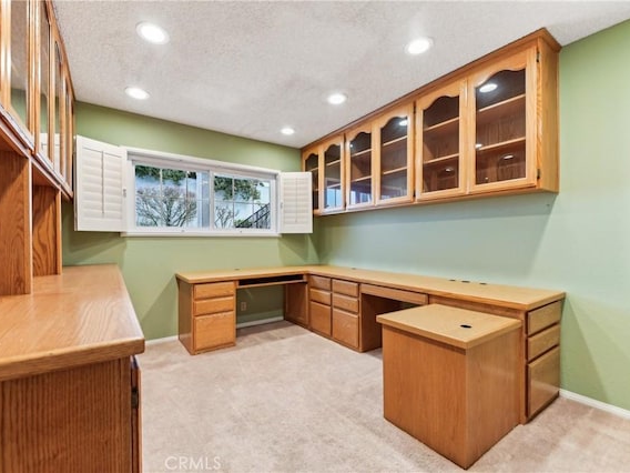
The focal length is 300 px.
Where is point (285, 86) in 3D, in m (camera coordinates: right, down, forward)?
(-0.27, -1.34, 2.67)

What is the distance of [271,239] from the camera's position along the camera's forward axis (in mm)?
4174

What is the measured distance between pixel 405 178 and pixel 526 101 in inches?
42.3

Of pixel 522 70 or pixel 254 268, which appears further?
pixel 254 268

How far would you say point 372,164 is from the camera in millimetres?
3322

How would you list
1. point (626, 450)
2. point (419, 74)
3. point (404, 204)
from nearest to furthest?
point (626, 450) → point (419, 74) → point (404, 204)

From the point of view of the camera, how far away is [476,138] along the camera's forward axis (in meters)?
2.42

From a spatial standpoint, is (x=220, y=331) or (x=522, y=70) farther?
(x=220, y=331)

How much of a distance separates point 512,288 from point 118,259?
12.1 feet

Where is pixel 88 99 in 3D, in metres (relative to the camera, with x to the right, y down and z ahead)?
(-2.20, -1.33, 2.82)

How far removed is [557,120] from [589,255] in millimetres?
1011

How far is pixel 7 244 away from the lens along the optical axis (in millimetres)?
1098

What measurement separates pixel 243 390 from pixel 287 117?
108 inches

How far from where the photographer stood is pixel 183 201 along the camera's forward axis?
3.58 m

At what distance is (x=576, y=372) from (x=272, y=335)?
272 cm

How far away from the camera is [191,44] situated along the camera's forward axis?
6.74 ft

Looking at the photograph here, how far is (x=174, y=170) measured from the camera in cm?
351

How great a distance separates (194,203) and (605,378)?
13.2ft

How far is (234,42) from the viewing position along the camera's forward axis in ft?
6.73

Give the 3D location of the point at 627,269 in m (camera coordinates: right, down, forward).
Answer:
(2.02, 0.21, 2.02)

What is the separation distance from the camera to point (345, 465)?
5.09 feet

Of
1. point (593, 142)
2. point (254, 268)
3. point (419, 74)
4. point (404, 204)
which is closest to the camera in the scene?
point (593, 142)

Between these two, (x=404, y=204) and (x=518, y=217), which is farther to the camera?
(x=404, y=204)
